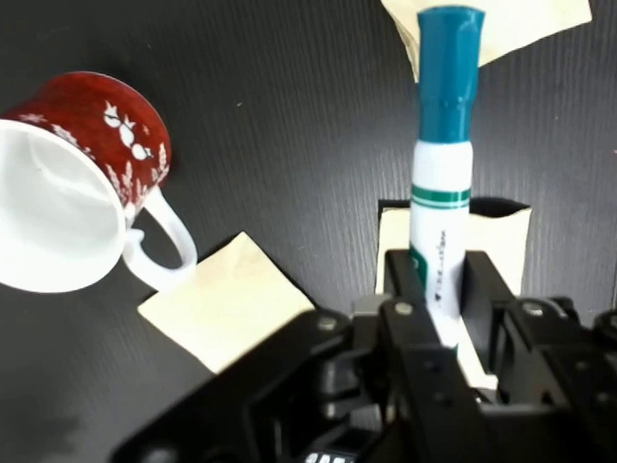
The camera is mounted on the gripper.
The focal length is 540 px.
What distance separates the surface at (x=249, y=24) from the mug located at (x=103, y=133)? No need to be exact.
10 cm
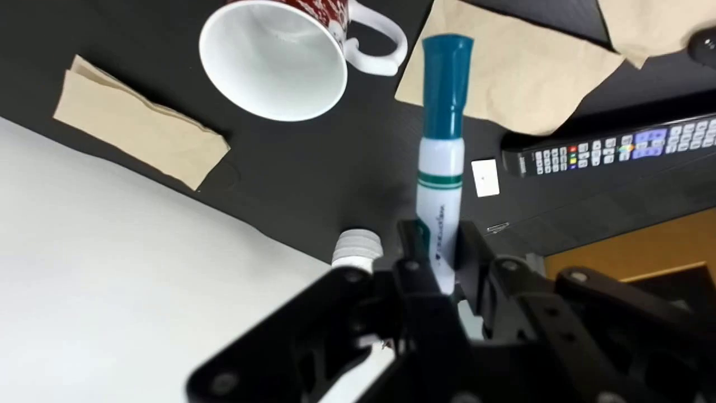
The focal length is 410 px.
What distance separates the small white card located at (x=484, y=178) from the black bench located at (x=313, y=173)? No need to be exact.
21 cm
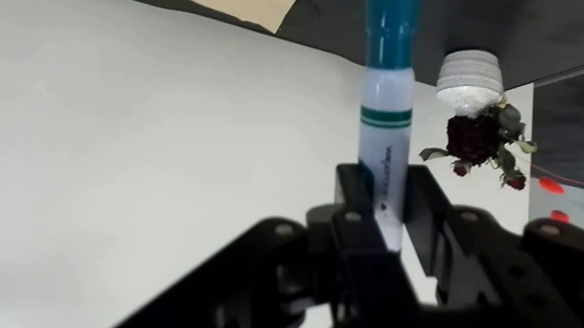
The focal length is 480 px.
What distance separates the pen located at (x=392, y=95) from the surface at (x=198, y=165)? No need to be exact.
53 cm
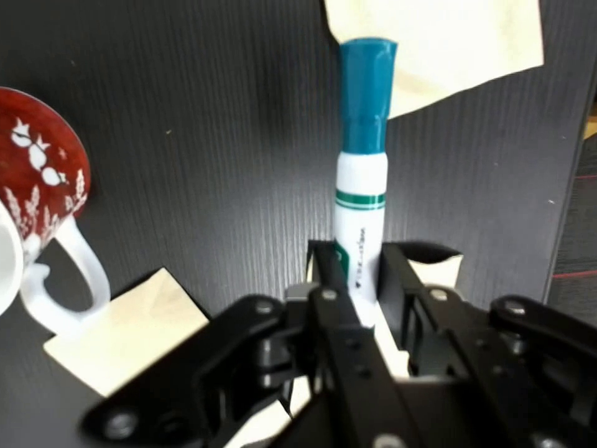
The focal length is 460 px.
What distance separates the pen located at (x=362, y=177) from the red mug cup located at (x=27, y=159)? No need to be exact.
15 cm
